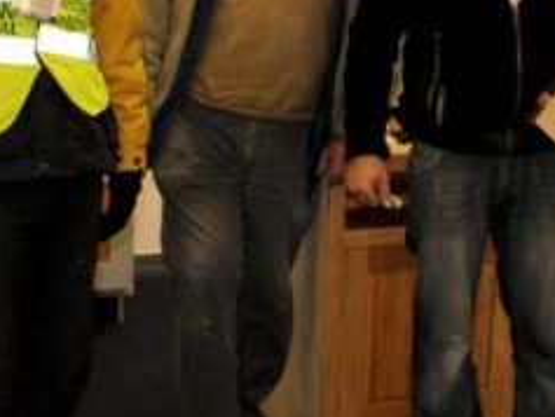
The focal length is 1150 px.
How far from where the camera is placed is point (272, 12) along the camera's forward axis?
2569 millimetres

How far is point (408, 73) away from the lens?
2.53 meters

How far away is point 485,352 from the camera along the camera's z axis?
299cm

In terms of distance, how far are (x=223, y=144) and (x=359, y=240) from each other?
1.43 feet

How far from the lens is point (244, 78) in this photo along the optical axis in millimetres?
2588

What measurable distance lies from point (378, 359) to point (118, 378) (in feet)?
3.53

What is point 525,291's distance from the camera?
8.35 feet

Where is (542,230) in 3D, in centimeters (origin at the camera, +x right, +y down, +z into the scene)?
(58, 5, 251)

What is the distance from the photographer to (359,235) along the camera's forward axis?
2.81 m

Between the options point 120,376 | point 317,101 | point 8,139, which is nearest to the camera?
point 8,139

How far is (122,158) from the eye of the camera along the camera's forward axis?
2.50 metres

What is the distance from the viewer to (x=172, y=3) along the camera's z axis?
2.60 meters

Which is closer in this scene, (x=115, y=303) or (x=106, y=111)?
(x=106, y=111)

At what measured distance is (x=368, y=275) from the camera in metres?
2.86

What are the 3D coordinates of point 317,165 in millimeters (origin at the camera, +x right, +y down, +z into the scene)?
(93, -101, 2701)

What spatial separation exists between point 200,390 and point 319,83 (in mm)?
748

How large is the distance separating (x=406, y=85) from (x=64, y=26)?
74cm

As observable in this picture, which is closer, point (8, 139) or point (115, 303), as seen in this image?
point (8, 139)

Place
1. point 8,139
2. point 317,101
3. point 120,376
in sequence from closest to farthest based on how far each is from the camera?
point 8,139 < point 317,101 < point 120,376

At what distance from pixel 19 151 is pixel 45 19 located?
0.26 meters

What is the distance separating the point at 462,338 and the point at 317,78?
0.67 metres

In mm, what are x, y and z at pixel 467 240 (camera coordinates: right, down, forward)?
(413, 71, 2498)

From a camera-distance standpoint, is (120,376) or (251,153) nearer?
(251,153)
